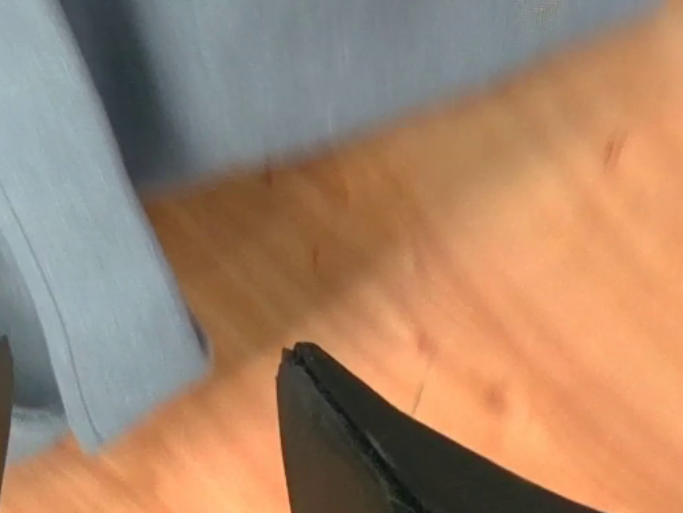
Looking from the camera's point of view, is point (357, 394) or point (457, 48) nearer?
point (357, 394)

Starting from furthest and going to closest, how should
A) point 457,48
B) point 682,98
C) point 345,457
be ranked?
1. point 682,98
2. point 457,48
3. point 345,457

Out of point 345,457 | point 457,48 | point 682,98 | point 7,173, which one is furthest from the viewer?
point 682,98

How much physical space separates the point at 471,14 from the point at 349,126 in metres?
0.04

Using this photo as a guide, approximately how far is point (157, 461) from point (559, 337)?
0.14 m

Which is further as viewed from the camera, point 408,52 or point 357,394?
point 408,52

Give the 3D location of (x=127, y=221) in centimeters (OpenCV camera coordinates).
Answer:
(-4.9, -0.8, 19.5)

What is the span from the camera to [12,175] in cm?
18.9

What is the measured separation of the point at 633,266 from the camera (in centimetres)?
28.8

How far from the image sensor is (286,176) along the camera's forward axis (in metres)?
0.27

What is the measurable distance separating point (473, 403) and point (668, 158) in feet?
0.30

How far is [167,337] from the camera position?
20.7 cm

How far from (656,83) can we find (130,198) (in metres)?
0.16

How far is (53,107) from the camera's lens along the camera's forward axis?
0.606ft

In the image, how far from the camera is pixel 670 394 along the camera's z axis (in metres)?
0.30

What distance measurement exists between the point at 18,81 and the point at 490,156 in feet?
0.48

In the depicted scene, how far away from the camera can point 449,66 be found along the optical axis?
21.1 centimetres

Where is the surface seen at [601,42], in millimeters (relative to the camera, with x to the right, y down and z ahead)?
(71, -60, 270)

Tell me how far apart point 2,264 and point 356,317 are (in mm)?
115

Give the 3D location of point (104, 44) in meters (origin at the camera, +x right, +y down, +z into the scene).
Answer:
(-0.059, -0.053, 0.212)

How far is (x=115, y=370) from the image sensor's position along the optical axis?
0.686 feet

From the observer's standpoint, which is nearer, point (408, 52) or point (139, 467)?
point (408, 52)

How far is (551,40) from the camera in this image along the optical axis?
21.4cm
